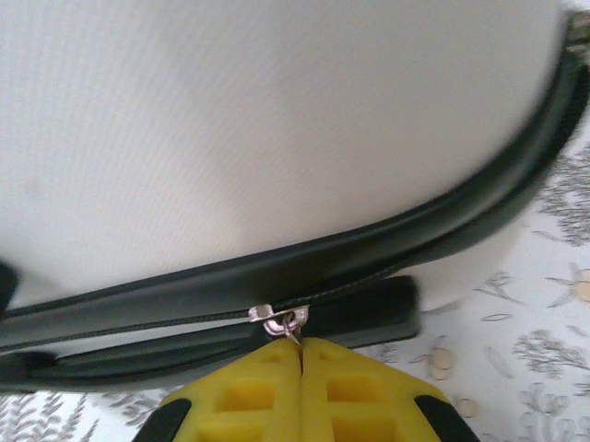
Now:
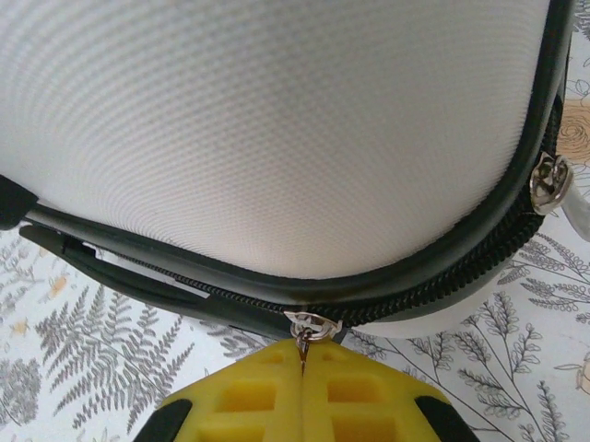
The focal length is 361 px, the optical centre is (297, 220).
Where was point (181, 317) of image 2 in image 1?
[85, 394]
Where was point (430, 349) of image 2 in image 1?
hidden
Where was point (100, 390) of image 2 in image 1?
out of view
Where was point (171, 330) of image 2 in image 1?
[75, 411]
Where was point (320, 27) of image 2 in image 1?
out of view
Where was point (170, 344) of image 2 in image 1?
[74, 427]
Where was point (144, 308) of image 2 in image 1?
[48, 395]
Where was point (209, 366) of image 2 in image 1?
[113, 440]
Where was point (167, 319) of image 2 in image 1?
[71, 401]
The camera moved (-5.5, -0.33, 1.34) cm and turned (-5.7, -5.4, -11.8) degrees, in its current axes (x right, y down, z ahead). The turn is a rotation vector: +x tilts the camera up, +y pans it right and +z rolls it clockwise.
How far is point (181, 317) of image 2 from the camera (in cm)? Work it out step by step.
Same point in image 1: (85, 394)
Lens distortion: small
Corrected for the turn = (85, 394) rotated by (5.7, 5.4, 11.8) degrees = (110, 305)
Disparity in x = 110 - 181 = -71 px
Pixels from centre = 110 - 297 = -187 px
Depth = (focal length * move right - pixels from centre * move ahead) / disparity = (361 * (-5.5) - (-187) * 1.34) / (-71) = (-1985.5 - (-250.58)) / (-71) = -1734.92 / (-71) = 24.4 cm
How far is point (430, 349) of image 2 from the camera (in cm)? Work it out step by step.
Same point in image 1: hidden, so can't triangulate
Depth ≈ 17.1 cm
